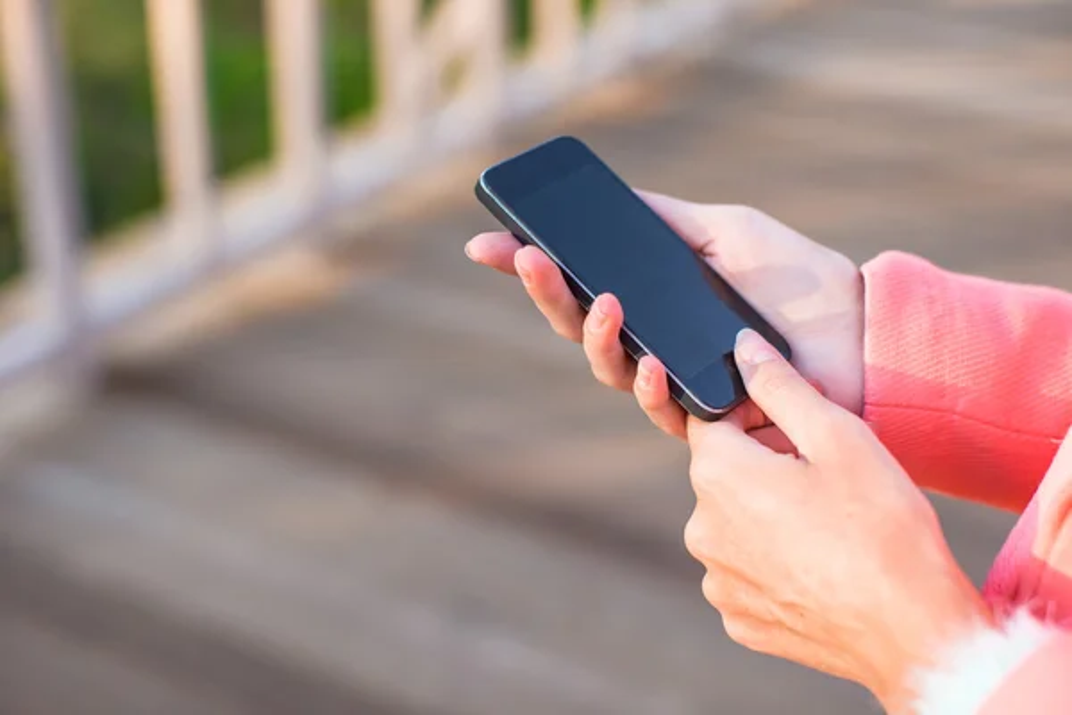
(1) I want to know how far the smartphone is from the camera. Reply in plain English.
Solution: Somewhere near 78.1 cm.
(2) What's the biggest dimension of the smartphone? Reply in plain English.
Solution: 12.0 cm, roughly.
